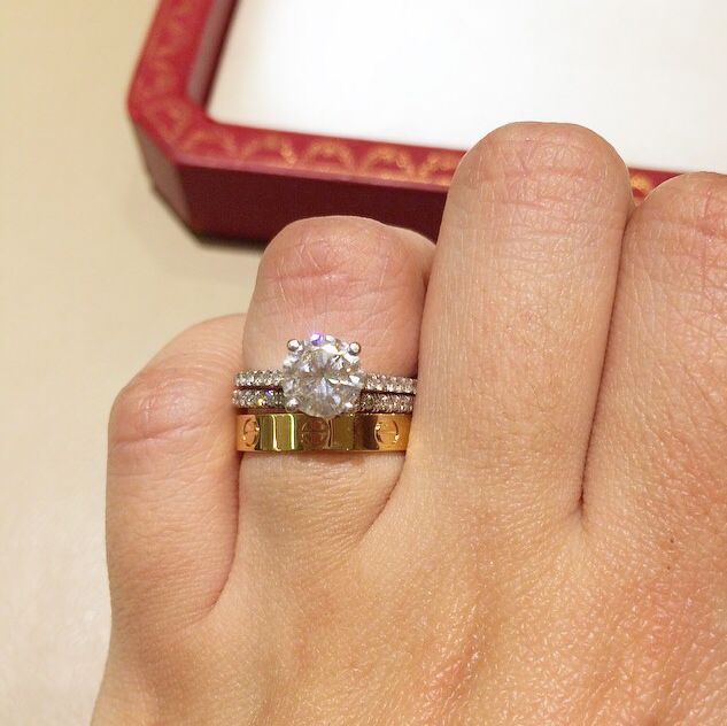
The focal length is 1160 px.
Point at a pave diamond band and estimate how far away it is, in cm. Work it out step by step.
Location: (324, 384)
Edges: (234, 379), (416, 386)
Apparent size = √((416 − 234)² + (386 − 379)²) = 182 px
Physical size ≈ 1.8 cm
Depth = focal length × physical size / apparent size = 1160 × 1.8 / 182 = 11.5 cm
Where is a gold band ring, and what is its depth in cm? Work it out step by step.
Location: (322, 432)
Edges: (237, 432), (407, 432)
Apparent size = 407 − 237 = 170 px
Physical size ≈ 1.8 cm
Depth = focal length × physical size / apparent size = 1160 × 1.8 / 170 = 12.3 cm
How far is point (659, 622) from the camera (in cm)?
11.3
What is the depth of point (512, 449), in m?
0.117
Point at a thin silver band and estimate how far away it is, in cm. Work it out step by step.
Location: (368, 384)
Edges: (234, 377), (416, 384)
Apparent size = √((416 − 234)² + (384 − 377)²) = 182 px
Physical size ≈ 1.9 cm
Depth = focal length × physical size / apparent size = 1160 × 1.9 / 182 = 12.1 cm
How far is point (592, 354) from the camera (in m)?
0.118
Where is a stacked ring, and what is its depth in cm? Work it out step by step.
Location: (322, 402)
Edges: (232, 400), (411, 404)
Apparent size = √((411 − 232)² + (404 − 400)²) = 179 px
Physical size ≈ 1.8 cm
Depth = focal length × physical size / apparent size = 1160 × 1.8 / 179 = 11.7 cm
